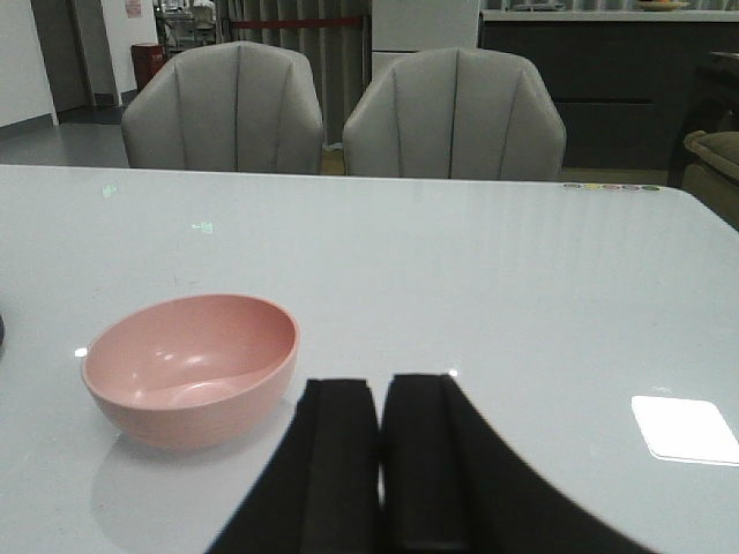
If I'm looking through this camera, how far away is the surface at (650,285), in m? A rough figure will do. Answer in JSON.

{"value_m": 0.57}

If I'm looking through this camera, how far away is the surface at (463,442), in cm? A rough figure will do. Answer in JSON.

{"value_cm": 9}

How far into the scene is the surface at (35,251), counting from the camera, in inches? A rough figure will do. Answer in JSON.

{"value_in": 26}

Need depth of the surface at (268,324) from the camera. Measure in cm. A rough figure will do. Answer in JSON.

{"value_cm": 41}

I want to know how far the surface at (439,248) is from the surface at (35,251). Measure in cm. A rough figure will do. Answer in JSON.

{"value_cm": 46}

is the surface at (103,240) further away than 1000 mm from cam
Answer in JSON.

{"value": false}

